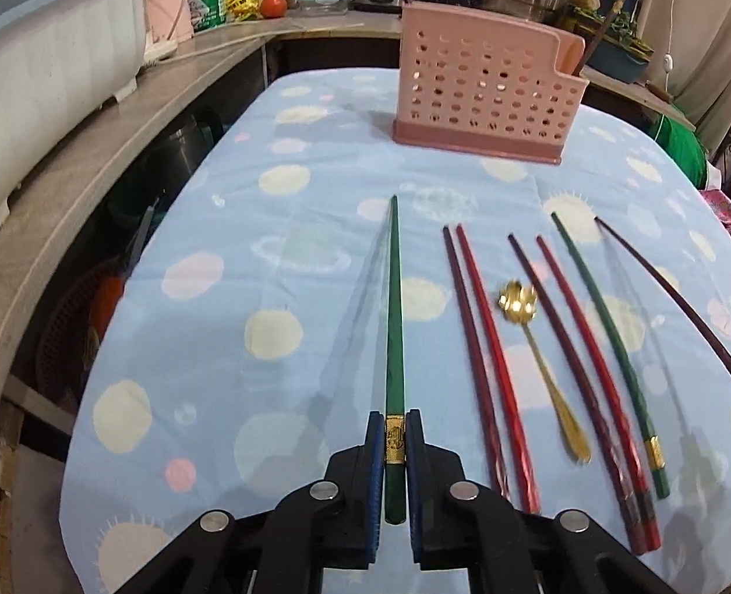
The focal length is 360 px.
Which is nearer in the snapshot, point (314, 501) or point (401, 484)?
point (314, 501)

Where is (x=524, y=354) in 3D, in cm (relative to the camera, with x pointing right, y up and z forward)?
(9.6, -3.4, 19.9)

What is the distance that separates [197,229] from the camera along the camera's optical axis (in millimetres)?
265

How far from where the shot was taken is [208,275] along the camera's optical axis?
0.773 ft

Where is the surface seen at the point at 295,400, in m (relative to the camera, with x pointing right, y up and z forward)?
(-0.038, -0.055, 0.182)

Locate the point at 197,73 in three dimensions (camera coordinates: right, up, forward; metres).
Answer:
(-0.215, 0.282, 0.349)

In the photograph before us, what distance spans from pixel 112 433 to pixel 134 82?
17.21 inches

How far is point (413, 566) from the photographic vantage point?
5.15 inches

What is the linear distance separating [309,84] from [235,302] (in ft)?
1.33

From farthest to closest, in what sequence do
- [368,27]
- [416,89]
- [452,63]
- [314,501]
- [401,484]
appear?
[368,27], [416,89], [452,63], [401,484], [314,501]

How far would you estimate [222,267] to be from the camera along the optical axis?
0.785 feet

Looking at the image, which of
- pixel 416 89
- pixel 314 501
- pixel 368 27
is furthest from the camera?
pixel 368 27

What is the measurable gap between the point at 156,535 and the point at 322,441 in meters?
0.11

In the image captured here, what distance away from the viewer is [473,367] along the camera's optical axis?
194mm

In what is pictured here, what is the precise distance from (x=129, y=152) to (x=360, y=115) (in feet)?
0.84

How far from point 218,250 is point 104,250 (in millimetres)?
463

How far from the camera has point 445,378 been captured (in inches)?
7.50

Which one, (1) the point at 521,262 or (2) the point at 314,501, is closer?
(2) the point at 314,501

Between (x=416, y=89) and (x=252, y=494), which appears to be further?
(x=416, y=89)

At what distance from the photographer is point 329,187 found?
0.29 metres

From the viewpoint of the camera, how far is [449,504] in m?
0.07

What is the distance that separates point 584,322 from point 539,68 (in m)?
0.23

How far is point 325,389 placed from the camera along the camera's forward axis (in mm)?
187
